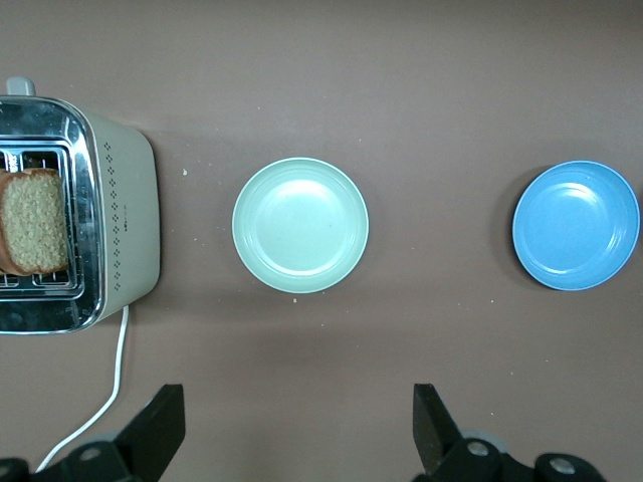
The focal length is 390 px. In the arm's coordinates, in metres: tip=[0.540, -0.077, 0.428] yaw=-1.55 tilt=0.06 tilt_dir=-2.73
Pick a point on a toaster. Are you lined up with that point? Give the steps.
Toaster: pixel (101, 158)
Spot straight below the gripper: (311, 245)
Error right in the image ≈ -0.220 m
Error up in the image ≈ 0.123 m
Image right, in the arm's axes = (cos(yaw), sin(yaw)) = (cos(-1.55), sin(-1.55)) = (0.021, -1.000)
Image up, in the arm's axes = (-sin(yaw), cos(yaw)) = (1.000, 0.021)
Move = error right × image right + error up × image up = -0.220 × (0.021, -1.000) + 0.123 × (1.000, 0.021) = (0.118, 0.223) m
Goal = tip + move = (0.540, -0.077) + (0.118, 0.223) = (0.658, 0.146) m
Distance to move = √(0.118² + 0.223²) = 0.252 m
Lined up (within 0.02 m)? 0.252 ≥ 0.02, so no
